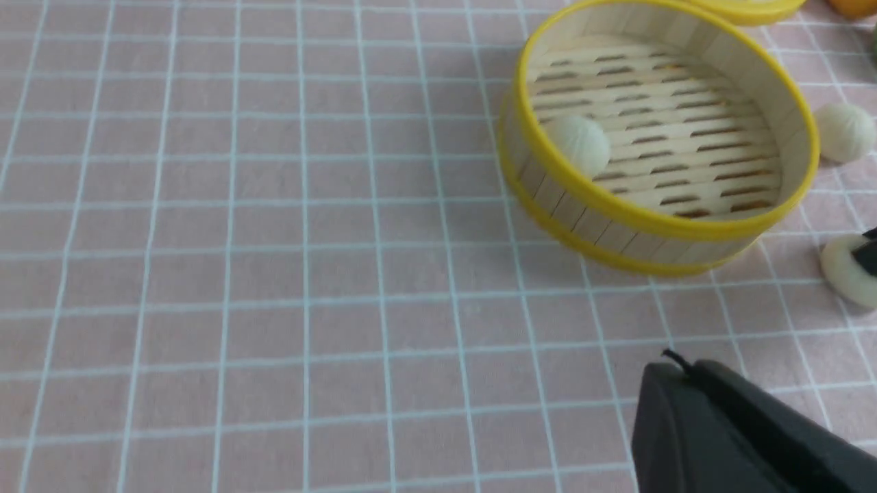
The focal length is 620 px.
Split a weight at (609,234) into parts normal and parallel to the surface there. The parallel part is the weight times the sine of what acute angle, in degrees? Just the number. 87
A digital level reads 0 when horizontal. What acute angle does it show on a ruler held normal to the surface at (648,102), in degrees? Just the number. 89
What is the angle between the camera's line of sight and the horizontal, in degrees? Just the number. 60
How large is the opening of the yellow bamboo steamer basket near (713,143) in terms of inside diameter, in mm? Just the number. 203
